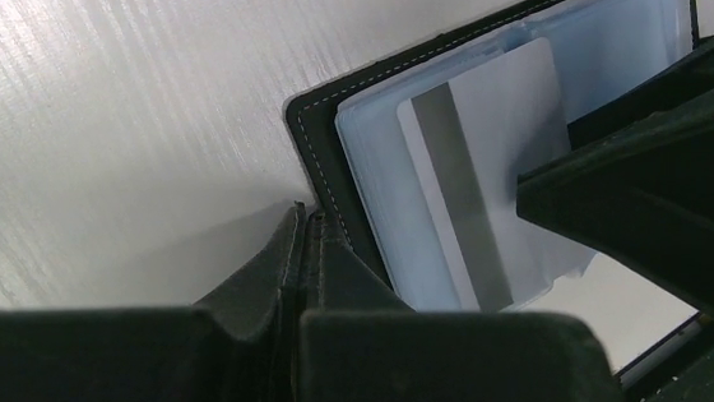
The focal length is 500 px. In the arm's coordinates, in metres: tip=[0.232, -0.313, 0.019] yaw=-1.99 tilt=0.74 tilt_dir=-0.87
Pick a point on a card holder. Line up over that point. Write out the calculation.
Card holder: pixel (561, 14)
Where the gripper would land: (312, 217)
Gap right in the image ≈ 0.081 m
Gap up in the image ≈ 0.060 m
Image right, in the arm's axes = (cos(yaw), sin(yaw)) = (cos(-1.99), sin(-1.99)) = (-0.407, -0.913)
Image up, in the arm's axes = (-sin(yaw), cos(yaw)) = (0.913, -0.407)
Move = gap right × image right + gap up × image up = 0.081 × (-0.407, -0.913) + 0.060 × (0.913, -0.407) = (0.022, -0.098) m
Goal = tip + move = (0.232, -0.313) + (0.022, -0.098) = (0.254, -0.411) m
Length of the move = √(0.022² + (-0.098)²) = 0.100 m
Lined up before the move (within 0.02 m)? 0.100 ≥ 0.02, so no
